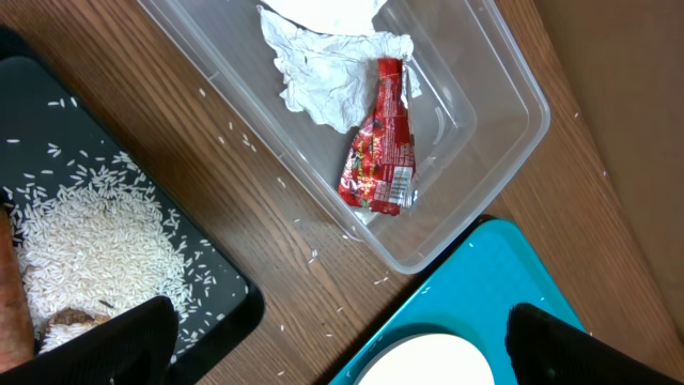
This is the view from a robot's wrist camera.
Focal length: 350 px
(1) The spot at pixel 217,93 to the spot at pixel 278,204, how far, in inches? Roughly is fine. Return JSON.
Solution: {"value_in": 4}
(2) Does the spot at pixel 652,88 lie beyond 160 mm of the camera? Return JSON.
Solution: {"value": true}
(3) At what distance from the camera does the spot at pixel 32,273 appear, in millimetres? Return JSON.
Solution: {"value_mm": 247}
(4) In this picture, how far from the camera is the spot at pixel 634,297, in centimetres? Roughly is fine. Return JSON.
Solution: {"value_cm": 50}
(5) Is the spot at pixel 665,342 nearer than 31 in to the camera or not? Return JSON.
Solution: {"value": true}
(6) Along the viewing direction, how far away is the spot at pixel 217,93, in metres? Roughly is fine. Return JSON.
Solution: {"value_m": 0.29}
